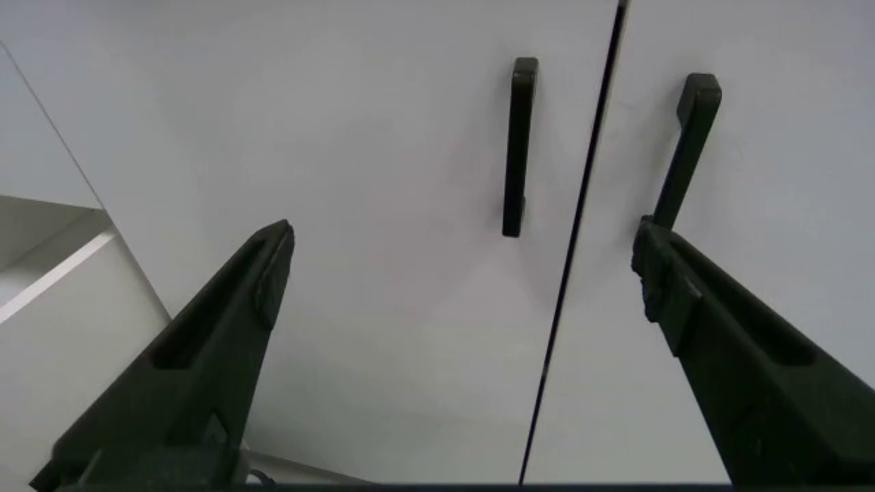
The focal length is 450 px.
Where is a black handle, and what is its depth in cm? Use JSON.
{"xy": [524, 79], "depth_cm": 21.5}
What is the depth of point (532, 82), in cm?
21.6
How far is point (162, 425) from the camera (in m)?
0.065
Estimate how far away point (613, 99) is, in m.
0.226
